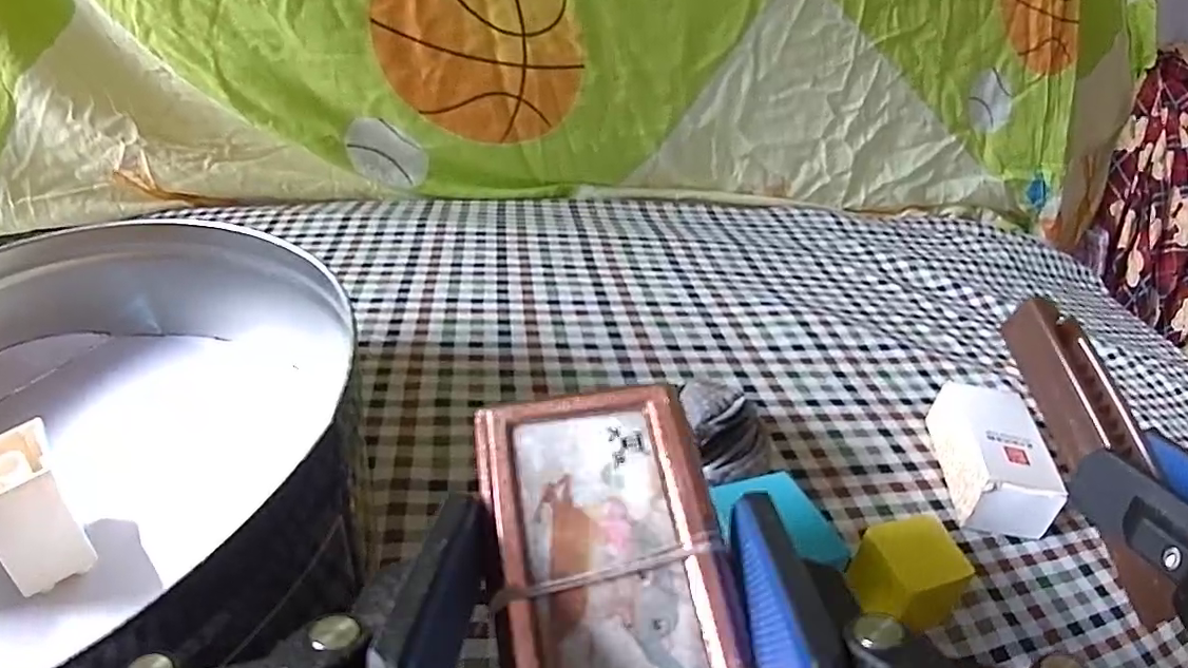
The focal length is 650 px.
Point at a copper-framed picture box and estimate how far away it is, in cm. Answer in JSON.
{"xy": [621, 641], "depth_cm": 9.8}
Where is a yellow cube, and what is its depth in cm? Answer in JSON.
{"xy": [908, 570], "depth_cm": 16.7}
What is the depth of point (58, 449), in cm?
18.7
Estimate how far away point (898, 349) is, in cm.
33.6
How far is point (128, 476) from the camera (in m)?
0.18
